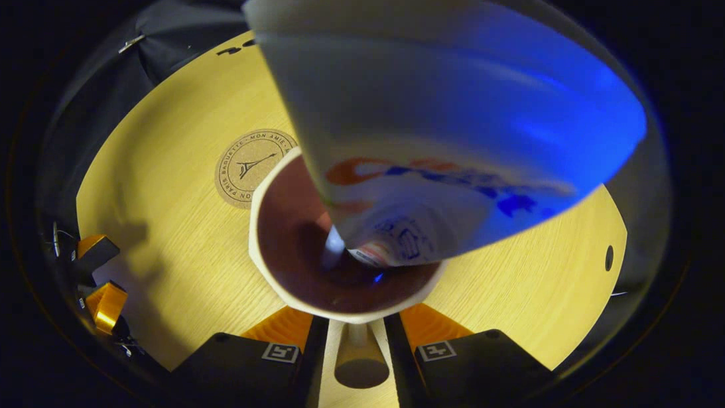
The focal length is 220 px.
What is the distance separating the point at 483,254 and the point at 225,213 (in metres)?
0.235

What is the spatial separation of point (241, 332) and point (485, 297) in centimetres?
21.4

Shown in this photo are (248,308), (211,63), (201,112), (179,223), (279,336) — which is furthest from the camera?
(211,63)

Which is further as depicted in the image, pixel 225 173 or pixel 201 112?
pixel 201 112

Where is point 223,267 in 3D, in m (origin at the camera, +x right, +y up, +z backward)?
(-0.122, -0.065, -0.151)

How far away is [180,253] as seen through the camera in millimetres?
151

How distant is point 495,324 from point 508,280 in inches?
1.94

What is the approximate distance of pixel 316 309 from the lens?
63 millimetres

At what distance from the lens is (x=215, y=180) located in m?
0.178

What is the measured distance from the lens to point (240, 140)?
19.4 centimetres

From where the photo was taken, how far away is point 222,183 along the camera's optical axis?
0.582 feet

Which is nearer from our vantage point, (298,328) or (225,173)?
(298,328)

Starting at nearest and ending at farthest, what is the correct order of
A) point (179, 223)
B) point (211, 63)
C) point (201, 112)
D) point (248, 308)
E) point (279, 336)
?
point (279, 336) < point (248, 308) < point (179, 223) < point (201, 112) < point (211, 63)

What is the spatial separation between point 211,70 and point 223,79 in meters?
0.089

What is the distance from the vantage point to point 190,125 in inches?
8.07

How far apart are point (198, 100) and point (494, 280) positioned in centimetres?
46.3

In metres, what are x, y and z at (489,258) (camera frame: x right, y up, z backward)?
(0.111, -0.054, -0.157)

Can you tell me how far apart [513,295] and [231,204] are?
281mm

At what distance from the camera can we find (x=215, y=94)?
22.5 centimetres

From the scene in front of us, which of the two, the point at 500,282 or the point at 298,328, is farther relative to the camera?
the point at 500,282

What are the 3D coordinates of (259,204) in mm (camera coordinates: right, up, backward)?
(-39, 0, -75)

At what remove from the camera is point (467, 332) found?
7.6 centimetres

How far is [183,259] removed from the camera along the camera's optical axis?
0.150 meters
